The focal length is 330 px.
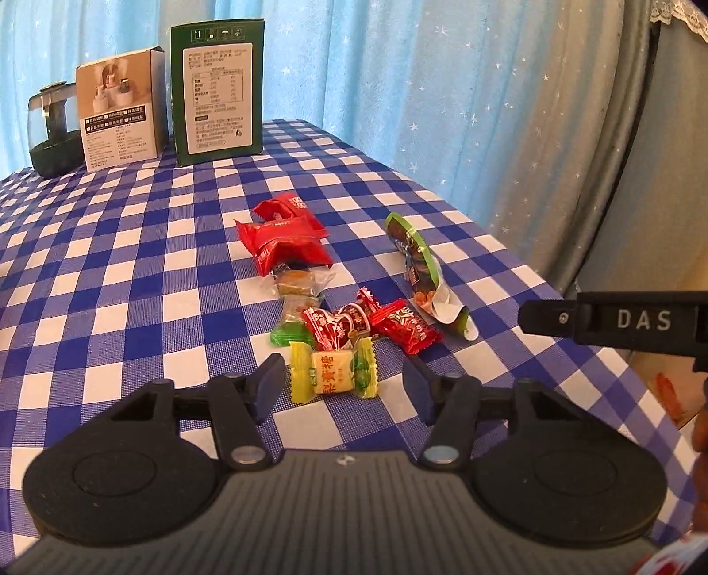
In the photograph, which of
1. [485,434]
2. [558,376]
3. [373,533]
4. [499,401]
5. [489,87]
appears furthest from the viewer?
[489,87]

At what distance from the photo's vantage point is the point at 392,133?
0.774 m

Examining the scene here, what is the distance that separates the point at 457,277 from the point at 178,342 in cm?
21.2

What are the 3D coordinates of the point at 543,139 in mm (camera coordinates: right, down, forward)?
(624, -441, 836)

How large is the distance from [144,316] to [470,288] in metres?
0.243

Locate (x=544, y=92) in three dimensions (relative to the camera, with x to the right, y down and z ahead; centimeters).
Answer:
(60.4, -56.6, 74.7)

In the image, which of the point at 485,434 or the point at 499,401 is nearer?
the point at 499,401

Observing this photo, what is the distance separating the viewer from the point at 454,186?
2.860ft

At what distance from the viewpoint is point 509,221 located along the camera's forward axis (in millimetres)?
1040

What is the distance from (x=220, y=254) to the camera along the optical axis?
255mm

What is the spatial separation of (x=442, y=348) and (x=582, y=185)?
39.90 inches

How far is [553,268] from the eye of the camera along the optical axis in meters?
1.062

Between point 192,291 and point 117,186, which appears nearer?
point 192,291

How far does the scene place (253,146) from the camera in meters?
0.437

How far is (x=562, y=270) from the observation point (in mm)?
1030

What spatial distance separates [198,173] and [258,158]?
0.314ft

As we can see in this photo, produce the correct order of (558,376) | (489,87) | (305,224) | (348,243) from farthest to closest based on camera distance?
(489,87)
(348,243)
(305,224)
(558,376)

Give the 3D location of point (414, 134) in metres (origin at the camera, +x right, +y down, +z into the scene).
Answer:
(0.177, -0.370, 0.773)

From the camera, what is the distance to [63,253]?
0.233 metres

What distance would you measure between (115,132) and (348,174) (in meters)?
0.377

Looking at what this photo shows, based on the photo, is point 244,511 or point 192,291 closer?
point 244,511

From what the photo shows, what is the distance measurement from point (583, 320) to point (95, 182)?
539 mm

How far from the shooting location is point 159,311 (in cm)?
20.0
